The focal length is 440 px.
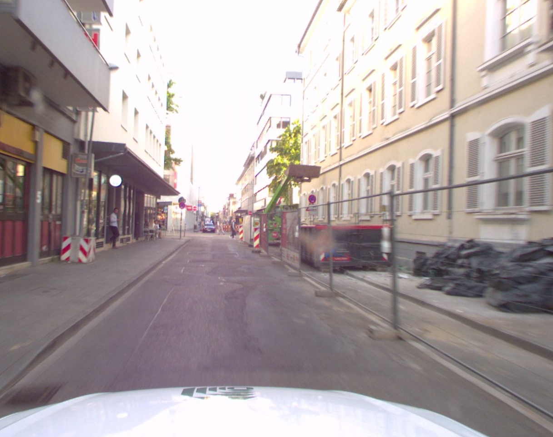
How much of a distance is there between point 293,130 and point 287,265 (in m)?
42.8

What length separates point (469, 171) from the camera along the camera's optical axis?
13127 millimetres

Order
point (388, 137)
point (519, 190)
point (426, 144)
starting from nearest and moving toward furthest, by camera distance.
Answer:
point (519, 190)
point (426, 144)
point (388, 137)

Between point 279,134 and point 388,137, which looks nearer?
point 388,137

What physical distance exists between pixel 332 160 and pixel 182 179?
1366 inches

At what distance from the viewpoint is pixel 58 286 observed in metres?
8.50

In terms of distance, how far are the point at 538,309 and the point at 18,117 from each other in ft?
37.0

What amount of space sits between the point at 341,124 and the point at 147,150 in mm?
12037

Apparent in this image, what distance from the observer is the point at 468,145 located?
13190mm

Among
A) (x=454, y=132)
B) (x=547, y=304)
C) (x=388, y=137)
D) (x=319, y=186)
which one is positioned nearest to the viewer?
(x=547, y=304)

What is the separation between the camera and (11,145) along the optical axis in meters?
9.31

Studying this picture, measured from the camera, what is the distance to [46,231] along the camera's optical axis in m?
11.8

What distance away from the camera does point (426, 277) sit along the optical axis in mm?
12586

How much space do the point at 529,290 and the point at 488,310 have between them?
0.75 m

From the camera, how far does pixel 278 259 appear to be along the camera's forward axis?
1892 centimetres

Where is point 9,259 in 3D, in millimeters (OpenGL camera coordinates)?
(-6231, -939, -9444)

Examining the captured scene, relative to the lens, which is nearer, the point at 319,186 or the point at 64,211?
the point at 64,211

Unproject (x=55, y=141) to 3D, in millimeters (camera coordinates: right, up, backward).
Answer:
(-6455, 2213, -11992)

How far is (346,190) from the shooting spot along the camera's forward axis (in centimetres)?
2487

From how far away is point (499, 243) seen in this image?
11.7 metres

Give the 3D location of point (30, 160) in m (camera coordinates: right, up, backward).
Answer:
(-6.24, 1.44, -10.35)

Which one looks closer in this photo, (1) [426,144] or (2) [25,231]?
(2) [25,231]

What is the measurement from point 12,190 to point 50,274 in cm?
219
